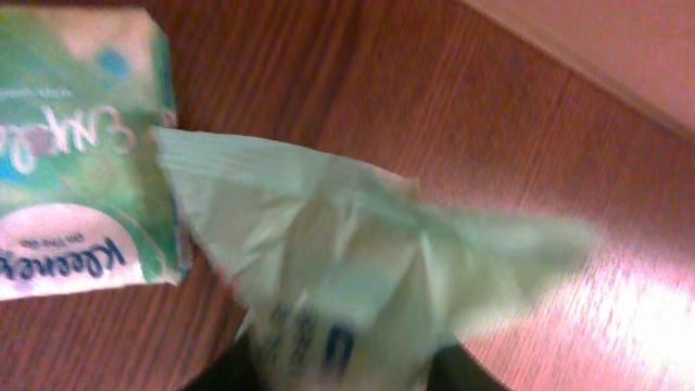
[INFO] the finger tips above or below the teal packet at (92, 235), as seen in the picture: below
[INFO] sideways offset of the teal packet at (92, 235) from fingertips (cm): left: 6
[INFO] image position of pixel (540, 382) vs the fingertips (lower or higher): lower
